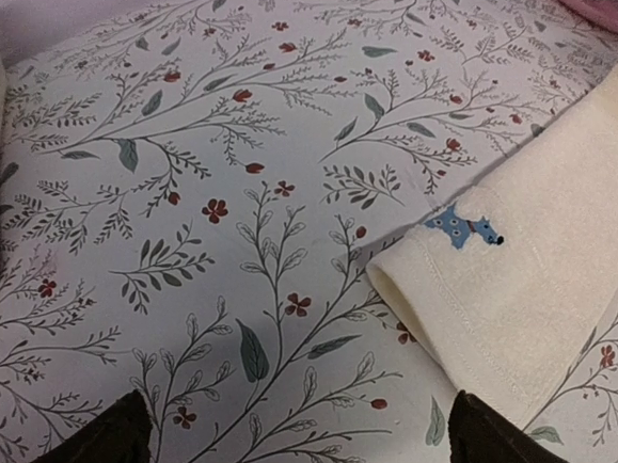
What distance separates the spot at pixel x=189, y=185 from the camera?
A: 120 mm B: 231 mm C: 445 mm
B
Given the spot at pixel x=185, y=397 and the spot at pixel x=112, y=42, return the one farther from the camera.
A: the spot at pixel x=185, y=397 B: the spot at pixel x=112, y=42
B
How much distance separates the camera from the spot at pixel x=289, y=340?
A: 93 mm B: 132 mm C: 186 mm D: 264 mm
C
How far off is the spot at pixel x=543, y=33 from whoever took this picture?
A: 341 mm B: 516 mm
A
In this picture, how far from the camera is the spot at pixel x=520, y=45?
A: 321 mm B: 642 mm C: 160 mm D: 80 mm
A
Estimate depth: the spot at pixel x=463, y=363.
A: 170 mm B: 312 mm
A
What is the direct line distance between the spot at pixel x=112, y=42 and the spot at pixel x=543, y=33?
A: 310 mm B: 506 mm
B
